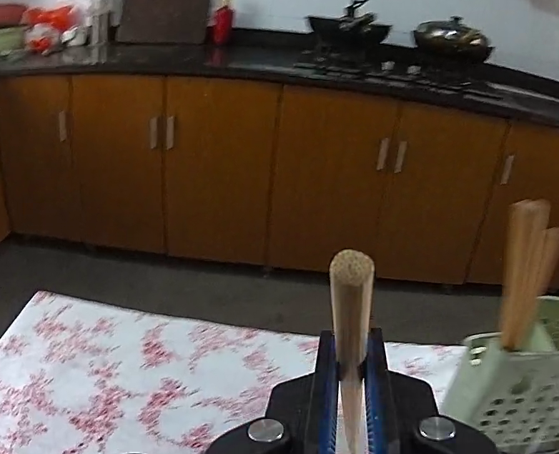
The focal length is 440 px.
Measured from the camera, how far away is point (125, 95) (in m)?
1.36

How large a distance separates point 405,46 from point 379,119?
0.56m

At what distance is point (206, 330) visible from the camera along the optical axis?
447 millimetres

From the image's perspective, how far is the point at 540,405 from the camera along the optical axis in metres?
0.27

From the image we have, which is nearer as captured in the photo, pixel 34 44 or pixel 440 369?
pixel 440 369

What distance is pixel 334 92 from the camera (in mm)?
1300

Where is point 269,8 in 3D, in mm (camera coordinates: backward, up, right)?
(-1701, 916, -71)

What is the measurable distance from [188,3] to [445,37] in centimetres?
105.3

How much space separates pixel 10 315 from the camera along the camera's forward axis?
50.94 inches

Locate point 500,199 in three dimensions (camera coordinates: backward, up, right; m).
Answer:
(-1.396, 0.100, 0.764)

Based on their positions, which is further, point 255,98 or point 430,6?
point 430,6

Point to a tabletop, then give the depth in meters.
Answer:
(81, 397), 0.349 meters

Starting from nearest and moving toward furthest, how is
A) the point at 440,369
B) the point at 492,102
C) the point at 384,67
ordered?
the point at 440,369 < the point at 492,102 < the point at 384,67

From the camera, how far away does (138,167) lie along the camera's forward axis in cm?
146.8

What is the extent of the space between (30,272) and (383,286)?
137.9 cm

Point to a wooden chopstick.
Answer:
(349, 312)

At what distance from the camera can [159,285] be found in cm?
154.5

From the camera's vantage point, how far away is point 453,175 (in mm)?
1377

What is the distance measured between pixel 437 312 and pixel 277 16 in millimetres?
1352

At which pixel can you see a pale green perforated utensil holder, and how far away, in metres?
(540, 391), 0.261 metres
